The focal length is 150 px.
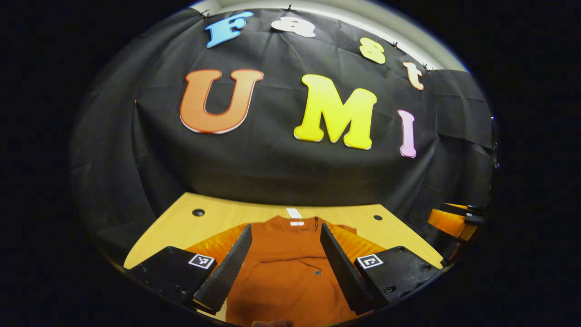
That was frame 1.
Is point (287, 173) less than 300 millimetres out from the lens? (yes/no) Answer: no
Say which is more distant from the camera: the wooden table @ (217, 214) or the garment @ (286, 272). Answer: the wooden table
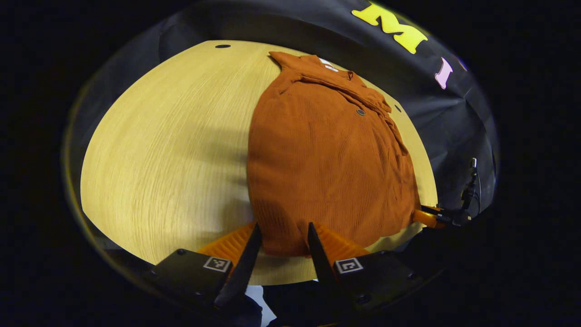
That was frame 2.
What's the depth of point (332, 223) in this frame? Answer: 168 millimetres
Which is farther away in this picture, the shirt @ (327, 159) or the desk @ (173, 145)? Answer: the shirt
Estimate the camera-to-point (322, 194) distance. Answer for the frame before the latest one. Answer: 642 millimetres
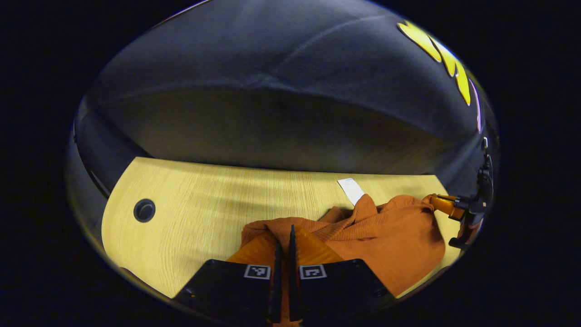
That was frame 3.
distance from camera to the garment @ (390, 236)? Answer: 185 millimetres
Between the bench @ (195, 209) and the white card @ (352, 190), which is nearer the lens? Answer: the bench
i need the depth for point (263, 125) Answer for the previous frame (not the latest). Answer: 192 millimetres
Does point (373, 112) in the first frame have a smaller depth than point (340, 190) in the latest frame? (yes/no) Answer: no
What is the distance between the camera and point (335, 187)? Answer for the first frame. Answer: 631 millimetres
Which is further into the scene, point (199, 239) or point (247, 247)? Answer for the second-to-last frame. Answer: point (199, 239)
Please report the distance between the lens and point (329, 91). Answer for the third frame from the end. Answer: 484 millimetres
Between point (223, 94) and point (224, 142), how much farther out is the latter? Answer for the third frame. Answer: 71 millimetres
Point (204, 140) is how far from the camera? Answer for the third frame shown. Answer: 200 millimetres
